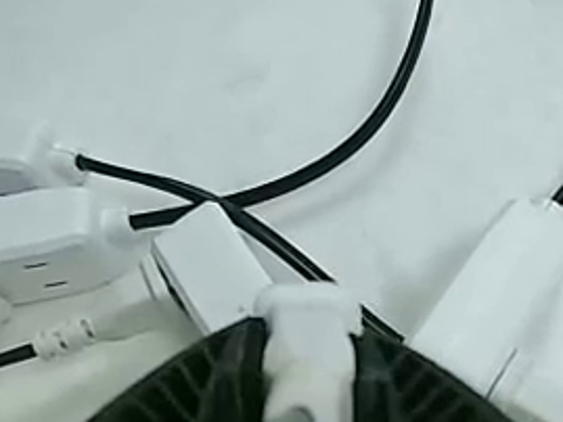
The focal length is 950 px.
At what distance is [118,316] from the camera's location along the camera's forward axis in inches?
10.26

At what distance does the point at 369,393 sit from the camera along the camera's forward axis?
12.4 cm

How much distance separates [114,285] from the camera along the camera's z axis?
0.878 feet

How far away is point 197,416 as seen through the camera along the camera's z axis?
0.11m

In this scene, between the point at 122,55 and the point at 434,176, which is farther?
the point at 122,55

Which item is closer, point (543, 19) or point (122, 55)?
point (543, 19)

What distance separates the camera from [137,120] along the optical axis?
11.83 inches

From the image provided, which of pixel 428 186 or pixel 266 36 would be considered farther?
pixel 266 36

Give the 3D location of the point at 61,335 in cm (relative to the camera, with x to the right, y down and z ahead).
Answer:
(-5.8, 3.3, 25.7)

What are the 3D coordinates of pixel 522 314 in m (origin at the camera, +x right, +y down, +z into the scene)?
(0.053, 0.023, 0.209)

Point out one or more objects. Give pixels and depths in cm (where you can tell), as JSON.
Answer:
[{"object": "white two-prong plug", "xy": [312, 308]}, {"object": "empty socket", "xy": [28, 249], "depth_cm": 24.8}]

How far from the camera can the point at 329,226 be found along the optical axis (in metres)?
0.26

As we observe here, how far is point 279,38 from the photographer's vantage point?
0.30 meters

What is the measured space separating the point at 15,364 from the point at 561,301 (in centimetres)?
14.7

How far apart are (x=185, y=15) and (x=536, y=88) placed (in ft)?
0.40

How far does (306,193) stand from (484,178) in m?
0.05

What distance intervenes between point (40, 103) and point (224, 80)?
0.07m

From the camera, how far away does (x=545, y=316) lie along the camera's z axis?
0.22 metres
